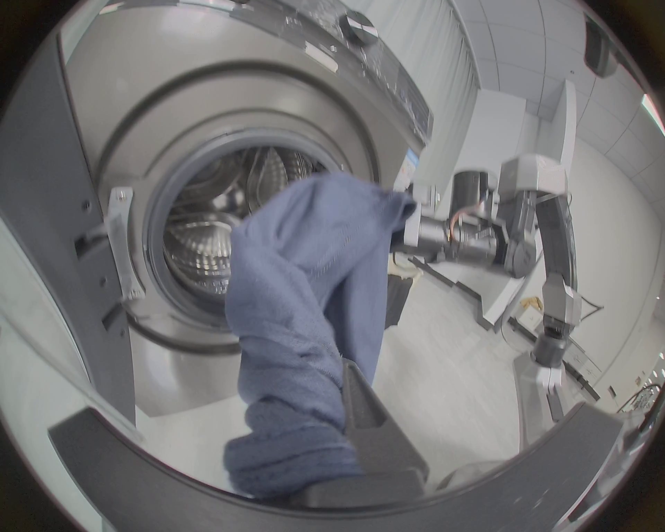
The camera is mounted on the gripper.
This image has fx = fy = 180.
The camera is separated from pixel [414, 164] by 35.4 cm.
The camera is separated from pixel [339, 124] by 20.7 cm.
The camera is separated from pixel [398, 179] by 34.4 cm.
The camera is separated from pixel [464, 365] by 82.8 cm.
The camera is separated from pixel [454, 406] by 55.7 cm.
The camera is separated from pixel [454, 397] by 60.8 cm.
